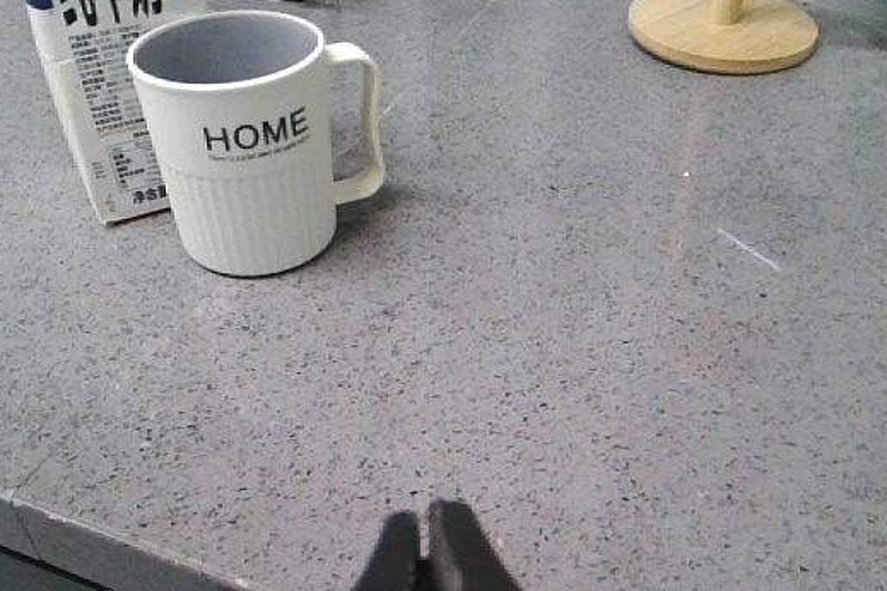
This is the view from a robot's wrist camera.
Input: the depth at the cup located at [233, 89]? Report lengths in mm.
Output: In camera coordinates, the cup located at [233, 89] has a depth of 330 mm.
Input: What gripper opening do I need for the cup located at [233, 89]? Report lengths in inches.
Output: A gripper closing on the cup located at [233, 89] needs an opening of about 4.1 in.
